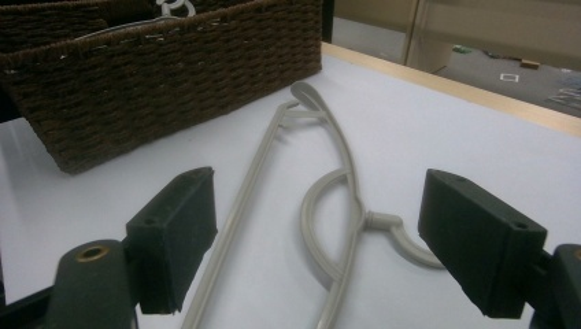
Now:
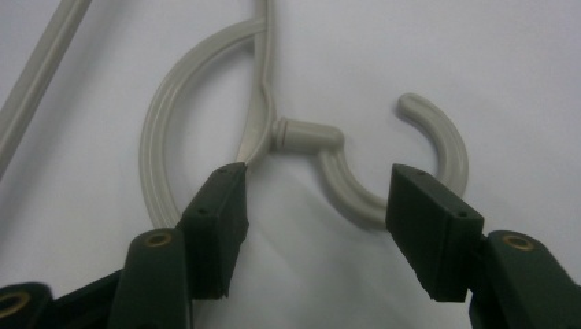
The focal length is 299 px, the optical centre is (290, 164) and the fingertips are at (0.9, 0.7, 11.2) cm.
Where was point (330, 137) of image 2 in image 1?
[396, 220]
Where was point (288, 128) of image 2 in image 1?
[373, 216]
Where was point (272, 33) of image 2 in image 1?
[355, 173]
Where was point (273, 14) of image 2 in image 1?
[353, 164]
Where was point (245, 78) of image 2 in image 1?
[343, 196]
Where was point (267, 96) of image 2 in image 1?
[360, 201]
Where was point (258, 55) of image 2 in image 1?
[350, 183]
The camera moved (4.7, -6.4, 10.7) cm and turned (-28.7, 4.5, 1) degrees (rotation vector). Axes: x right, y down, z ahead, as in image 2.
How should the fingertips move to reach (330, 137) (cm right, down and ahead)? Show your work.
In image 1: (396, 220)
Lens distortion: small
With the camera's turn undone = (396, 220) rotated by (28.7, -4.5, -1) degrees = (373, 65)
Shift in y = 65 - 137 = -72 px
Pixels from centre = 65 - 164 = -99 px
Depth = (focal length * move down - pixels from centre * move ahead) / shift = (299 * (-6.4) - (-99) * 10.7) / (-72) = (-1913.6 - (-1059.3)) / (-72) = -854.3 / (-72) = 11.9 cm
Right of the camera = (x - centre x) * depth / focal length = (330 - 290) * 11.9 / 299 = 1.6 cm
Down from the camera = (y - centre y) * depth / focal length = (137 - 164) * 11.9 / 299 = -1.1 cm
From the fingertips = (right, down, depth) - fingertips = (1.6, -1.1, 11.9) - (0.9, 0.7, 11.2) = (0.7, -1.8, 0.7) cm
Is that point where the fingertips would close? maybe
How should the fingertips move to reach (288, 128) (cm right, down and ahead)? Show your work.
In image 1: (373, 216)
Lens distortion: small
With the camera's turn undone = (373, 216) rotated by (28.7, -4.5, -1) degrees = (350, 61)
Shift in y = 61 - 128 = -67 px
Pixels from centre = 61 - 164 = -103 px
Depth = (focal length * move down - pixels from centre * move ahead) / shift = (299 * (-6.4) - (-103) * 10.7) / (-67) = (-1913.6 - (-1102.1)) / (-67) = -811.5 / (-67) = 12.1 cm
Right of the camera = (x - centre x) * depth / focal length = (288 - 290) * 12.1 / 299 = -0.1 cm
Down from the camera = (y - centre y) * depth / focal length = (128 - 164) * 12.1 / 299 = -1.5 cm
From the fingertips = (right, down, depth) - fingertips = (-0.1, -1.5, 12.1) - (0.9, 0.7, 11.2) = (-1.0, -2.2, 0.9) cm
Is that point where the fingertips would close? maybe
